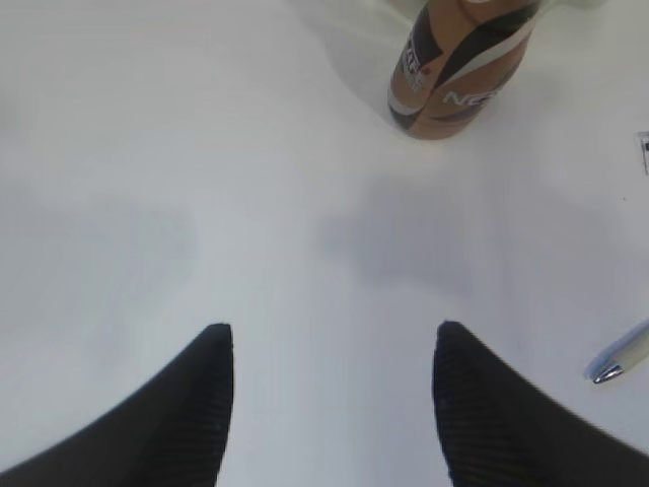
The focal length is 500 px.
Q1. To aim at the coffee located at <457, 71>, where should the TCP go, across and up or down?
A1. 0.061 m right; 0.056 m up

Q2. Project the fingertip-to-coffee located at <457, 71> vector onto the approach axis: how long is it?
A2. about 0.155 m

